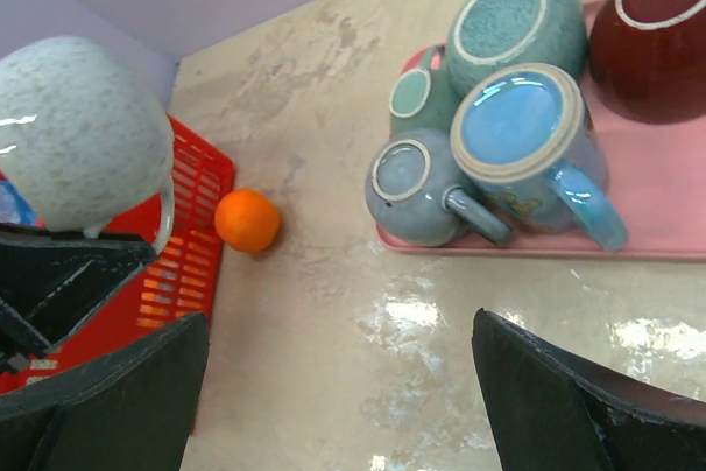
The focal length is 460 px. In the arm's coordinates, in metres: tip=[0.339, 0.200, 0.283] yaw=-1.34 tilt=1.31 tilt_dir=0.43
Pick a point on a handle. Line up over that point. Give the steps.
Handle: pixel (587, 202)
Where the gripper would land: (554, 389)
Error right in the image ≈ 0.060 m
Error up in the image ≈ 0.095 m
Image right, in the arm's axes = (cos(yaw), sin(yaw)) = (cos(-1.34), sin(-1.34)) = (0.229, -0.973)
Image up, in the arm's axes = (-sin(yaw), cos(yaw)) = (0.973, 0.229)
Move = error right × image right + error up × image up = 0.060 × (0.229, -0.973) + 0.095 × (0.973, 0.229) = (0.106, -0.037) m
New position = tip + move = (0.339, 0.200) + (0.106, -0.037) = (0.445, 0.163) m
Length of the move = √(0.106² + (-0.037)²) = 0.112 m
Lined up before the move (within 0.02 m)? 0.112 ≥ 0.02, so no
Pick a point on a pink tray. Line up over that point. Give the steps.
Pink tray: pixel (657, 161)
Where the gripper would land: (554, 389)
Error right in the image ≈ 0.101 m
Error up in the image ≈ 0.155 m
Image right, in the arm's axes = (cos(yaw), sin(yaw)) = (cos(-1.34), sin(-1.34)) = (0.229, -0.973)
Image up, in the arm's axes = (-sin(yaw), cos(yaw)) = (0.973, 0.229)
Move = error right × image right + error up × image up = 0.101 × (0.229, -0.973) + 0.155 × (0.973, 0.229) = (0.174, -0.063) m
New position = tip + move = (0.339, 0.200) + (0.174, -0.063) = (0.513, 0.137) m
Length of the move = √(0.174² + (-0.063)²) = 0.185 m
Lined up before the move (within 0.02 m)? 0.185 ≥ 0.02, so no
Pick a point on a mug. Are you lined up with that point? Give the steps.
Mug: pixel (523, 140)
Where the gripper would land: (554, 389)
Error right in the image ≈ 0.036 m (measured parallel to the ground, though from here the point appears left of the landing spot)
Error up in the image ≈ 0.135 m
Image right, in the arm's axes = (cos(yaw), sin(yaw)) = (cos(-1.34), sin(-1.34)) = (0.229, -0.973)
Image up, in the arm's axes = (-sin(yaw), cos(yaw)) = (0.973, 0.229)
Move = error right × image right + error up × image up = 0.036 × (0.229, -0.973) + 0.135 × (0.973, 0.229) = (0.140, -0.004) m
New position = tip + move = (0.339, 0.200) + (0.140, -0.004) = (0.479, 0.196) m
Length of the move = √(0.140² + (-0.004)²) = 0.140 m
Lined up (within 0.02 m)? 0.140 ≥ 0.02, so no
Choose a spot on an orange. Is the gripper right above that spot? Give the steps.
Orange: pixel (246, 218)
Where the gripper would land: (554, 389)
Error right in the image ≈ -0.277 m
Error up in the image ≈ 0.200 m
Image right, in the arm's axes = (cos(yaw), sin(yaw)) = (cos(-1.34), sin(-1.34)) = (0.229, -0.973)
Image up, in the arm's axes = (-sin(yaw), cos(yaw)) = (0.973, 0.229)
Move = error right × image right + error up × image up = -0.277 × (0.229, -0.973) + 0.200 × (0.973, 0.229) = (0.131, 0.315) m
New position = tip + move = (0.339, 0.200) + (0.131, 0.315) = (0.470, 0.515) m
Length of the move = √(0.131² + 0.315²) = 0.341 m
Lined up (within 0.02 m)? 0.341 ≥ 0.02, so no
